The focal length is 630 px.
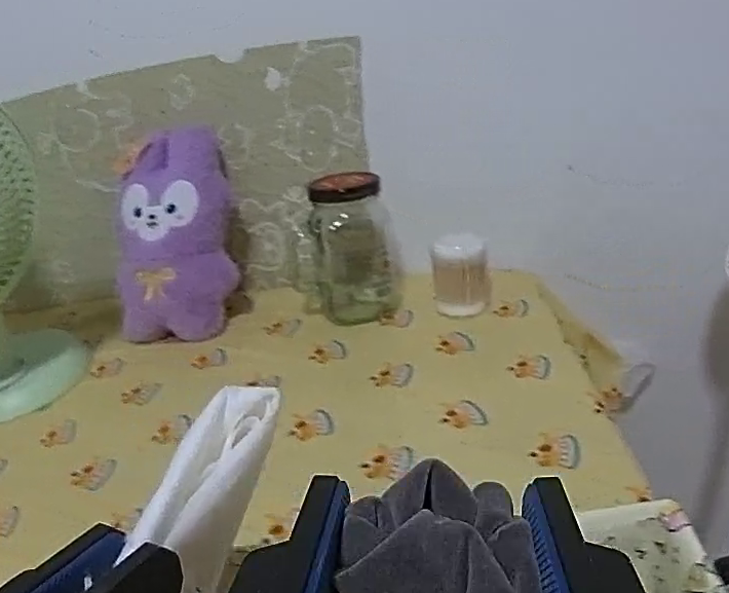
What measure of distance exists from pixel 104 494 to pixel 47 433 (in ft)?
0.415

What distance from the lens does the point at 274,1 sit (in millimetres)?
615

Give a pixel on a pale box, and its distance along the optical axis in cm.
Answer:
(666, 548), 21.7 cm

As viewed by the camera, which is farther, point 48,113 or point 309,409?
point 48,113

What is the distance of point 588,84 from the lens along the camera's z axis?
2.106 ft

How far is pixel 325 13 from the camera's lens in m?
0.621

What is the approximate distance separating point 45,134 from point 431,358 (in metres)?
0.517

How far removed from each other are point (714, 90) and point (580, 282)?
28.9cm

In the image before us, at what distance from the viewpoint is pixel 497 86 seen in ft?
2.125

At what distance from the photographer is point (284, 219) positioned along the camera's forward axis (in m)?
0.712

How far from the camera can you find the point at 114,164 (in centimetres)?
66.5

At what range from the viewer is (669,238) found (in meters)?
0.711

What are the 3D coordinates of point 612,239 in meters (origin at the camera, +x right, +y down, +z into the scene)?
(0.294, -0.070, 0.713)

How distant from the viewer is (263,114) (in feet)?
2.179

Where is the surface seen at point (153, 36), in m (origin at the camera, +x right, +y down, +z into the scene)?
(-0.235, -0.284, 0.627)

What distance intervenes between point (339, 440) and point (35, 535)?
0.240 m

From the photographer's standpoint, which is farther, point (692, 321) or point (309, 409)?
point (692, 321)
